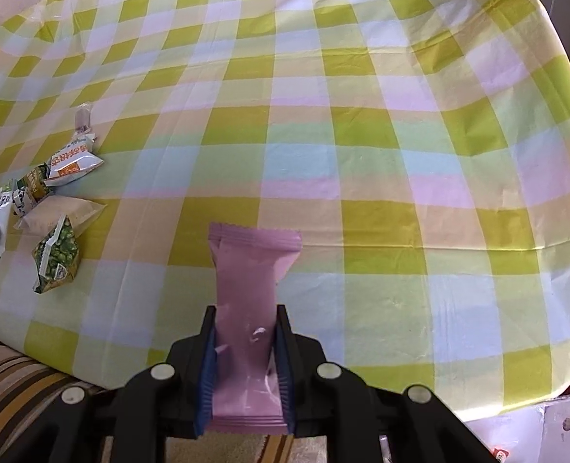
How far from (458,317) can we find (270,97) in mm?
249

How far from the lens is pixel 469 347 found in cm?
15.0

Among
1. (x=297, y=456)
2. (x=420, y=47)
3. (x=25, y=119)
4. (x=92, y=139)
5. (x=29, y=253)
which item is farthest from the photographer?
(x=25, y=119)

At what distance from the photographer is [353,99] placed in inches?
10.47

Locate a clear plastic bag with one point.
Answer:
[548, 437]

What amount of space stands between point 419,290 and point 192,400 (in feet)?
0.493

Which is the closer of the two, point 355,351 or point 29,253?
point 355,351

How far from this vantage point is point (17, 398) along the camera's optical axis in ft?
0.341

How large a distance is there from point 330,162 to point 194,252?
0.121 meters

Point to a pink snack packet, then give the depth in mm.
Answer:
[248, 272], 107 mm

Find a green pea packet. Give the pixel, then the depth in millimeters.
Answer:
[56,257], 153 millimeters

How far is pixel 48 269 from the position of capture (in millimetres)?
142

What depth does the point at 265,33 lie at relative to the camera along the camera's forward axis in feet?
1.132

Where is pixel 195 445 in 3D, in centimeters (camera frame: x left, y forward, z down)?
(4.2, 11.7, 10.9)

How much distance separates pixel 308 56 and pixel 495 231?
0.268 m

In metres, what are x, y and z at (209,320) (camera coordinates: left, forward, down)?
(0.027, 0.101, 0.032)

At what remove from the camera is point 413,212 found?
20.0cm

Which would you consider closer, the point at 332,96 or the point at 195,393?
the point at 195,393

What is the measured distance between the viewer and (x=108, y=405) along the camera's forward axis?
2.41 inches

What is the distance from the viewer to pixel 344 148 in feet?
0.763
